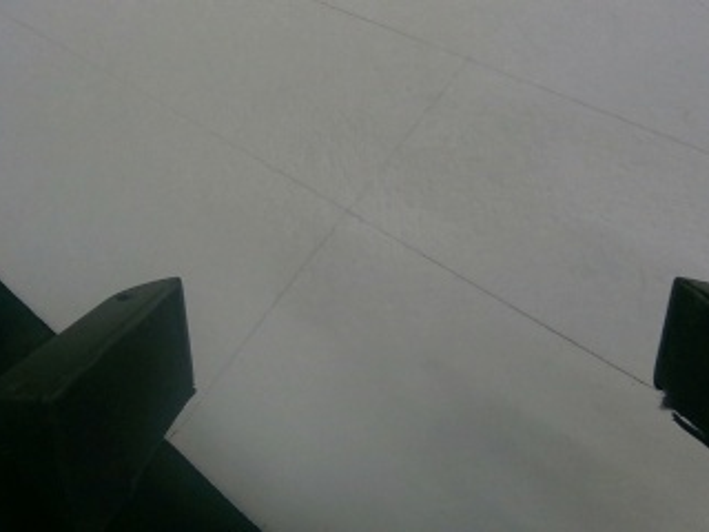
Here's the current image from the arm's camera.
### Which of point [242, 329] or point [153, 151] is the shorter distance from the camera?
Point [242, 329]

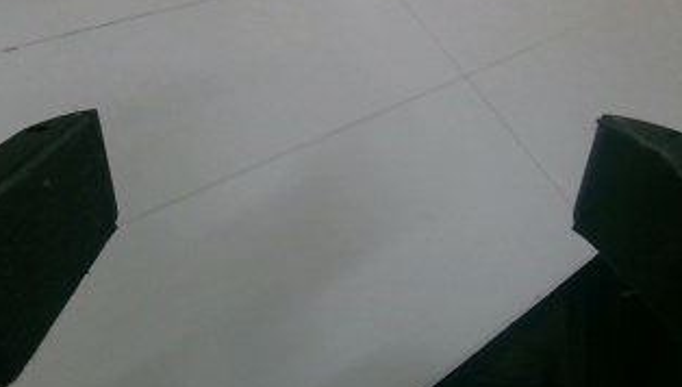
### Which of point [124, 359] or point [313, 207] is the shorter distance from the camera?
Point [124, 359]

